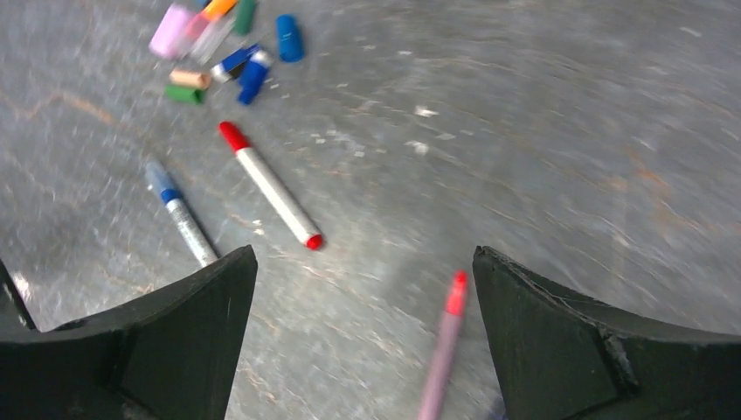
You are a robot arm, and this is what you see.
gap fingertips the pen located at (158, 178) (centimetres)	22
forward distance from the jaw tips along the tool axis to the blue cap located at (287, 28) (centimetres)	20
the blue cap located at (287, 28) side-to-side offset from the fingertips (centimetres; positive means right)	-6
